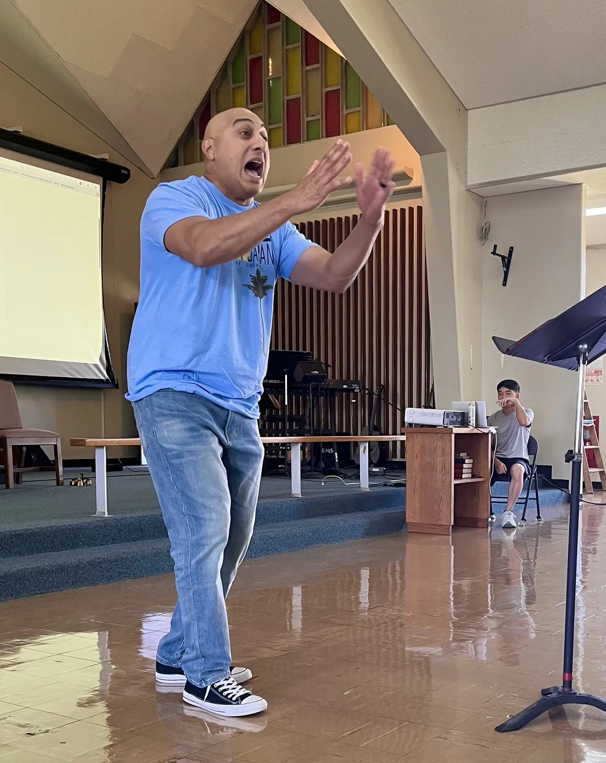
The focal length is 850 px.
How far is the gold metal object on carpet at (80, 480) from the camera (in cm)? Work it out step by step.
Opposite edges: (69, 483), (92, 481)
Real span ≈ 19.0 cm
Span in pixels = √((92 − 69)² + (483 − 481)²) = 23 px
Depth = focal length × real span / span in pixels = 850 × 19.0 / 23 = 702.2 cm
